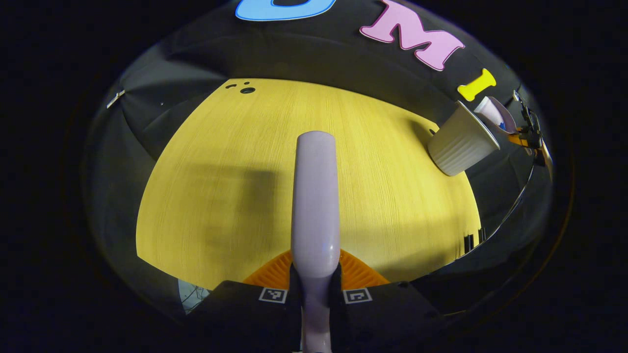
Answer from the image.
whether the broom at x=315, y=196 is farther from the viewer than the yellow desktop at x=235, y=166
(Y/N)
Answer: N
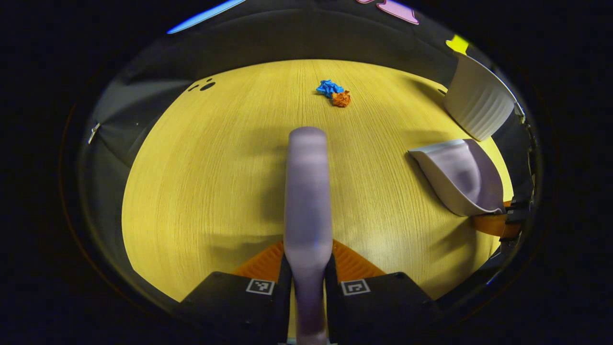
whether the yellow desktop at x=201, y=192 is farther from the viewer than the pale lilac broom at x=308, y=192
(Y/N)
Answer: Y
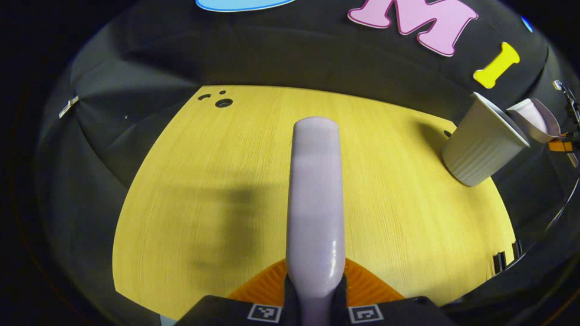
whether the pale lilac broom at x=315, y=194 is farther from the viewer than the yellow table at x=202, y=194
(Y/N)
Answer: N
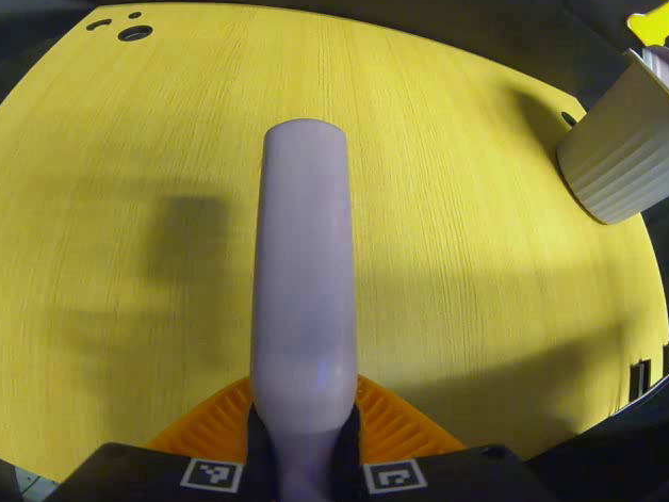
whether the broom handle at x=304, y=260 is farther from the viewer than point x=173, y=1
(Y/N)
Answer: N
